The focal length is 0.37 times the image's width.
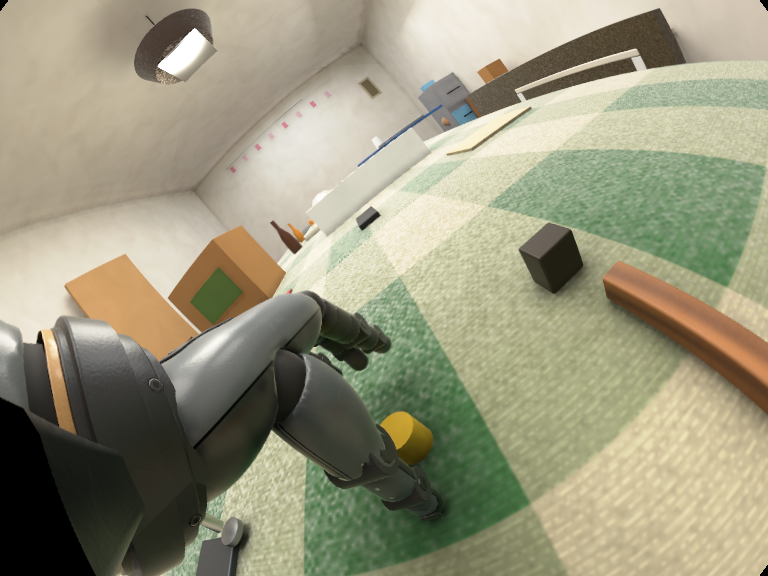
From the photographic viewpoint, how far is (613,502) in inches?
2.52

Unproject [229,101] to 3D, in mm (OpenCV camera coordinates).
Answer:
(-2192, -2646, 3026)

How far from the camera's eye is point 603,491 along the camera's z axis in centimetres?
7.1

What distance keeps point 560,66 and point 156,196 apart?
5266mm

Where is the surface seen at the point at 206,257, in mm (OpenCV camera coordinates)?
(-676, -116, 938)

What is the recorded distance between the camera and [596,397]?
0.11 m

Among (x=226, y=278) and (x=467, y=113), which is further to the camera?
(x=467, y=113)

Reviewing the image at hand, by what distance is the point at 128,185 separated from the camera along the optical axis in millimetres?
2492

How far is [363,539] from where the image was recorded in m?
0.12

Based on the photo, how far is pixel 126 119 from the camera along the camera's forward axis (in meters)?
1.60

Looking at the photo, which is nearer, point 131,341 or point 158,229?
point 131,341

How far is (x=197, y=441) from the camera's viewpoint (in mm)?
45

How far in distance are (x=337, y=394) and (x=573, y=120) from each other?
57.7 centimetres

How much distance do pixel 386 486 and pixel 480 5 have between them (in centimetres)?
324.3

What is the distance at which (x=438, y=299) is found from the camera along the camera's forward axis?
0.27 m

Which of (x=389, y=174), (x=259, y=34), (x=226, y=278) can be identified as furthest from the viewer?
(x=259, y=34)

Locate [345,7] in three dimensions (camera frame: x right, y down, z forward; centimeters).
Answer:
(-53.4, -389.0, 256.4)

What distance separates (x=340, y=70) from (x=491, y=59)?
131.92 inches

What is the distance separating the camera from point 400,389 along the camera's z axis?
213mm

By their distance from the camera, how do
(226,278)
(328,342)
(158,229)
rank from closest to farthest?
(328,342)
(226,278)
(158,229)

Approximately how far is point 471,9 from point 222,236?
302.1 cm

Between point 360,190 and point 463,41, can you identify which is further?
point 463,41

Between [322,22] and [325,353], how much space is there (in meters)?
4.46
